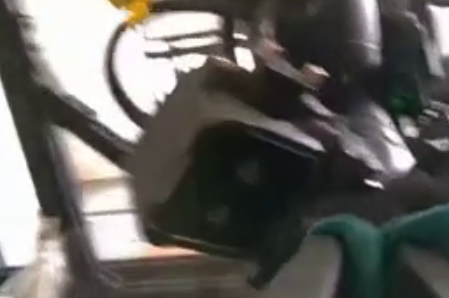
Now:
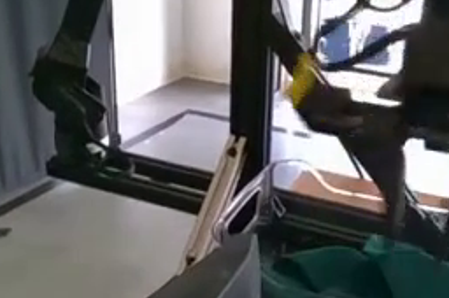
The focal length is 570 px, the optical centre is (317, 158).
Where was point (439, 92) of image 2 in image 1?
moved
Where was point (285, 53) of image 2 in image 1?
[70, 123]
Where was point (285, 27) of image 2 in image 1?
[50, 92]
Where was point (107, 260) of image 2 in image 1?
out of view
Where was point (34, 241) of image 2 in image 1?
out of view
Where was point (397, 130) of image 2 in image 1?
moved
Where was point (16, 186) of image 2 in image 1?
out of view
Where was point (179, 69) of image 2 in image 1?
hidden
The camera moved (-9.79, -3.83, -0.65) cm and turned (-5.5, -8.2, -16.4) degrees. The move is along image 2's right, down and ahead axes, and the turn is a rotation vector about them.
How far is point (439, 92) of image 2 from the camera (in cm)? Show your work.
Same point in image 1: it moved, so can't triangulate
Depth ≈ 33.0 cm
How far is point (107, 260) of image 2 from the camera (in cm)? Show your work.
Same point in image 1: out of view, so can't triangulate
Depth ≈ 211.5 cm
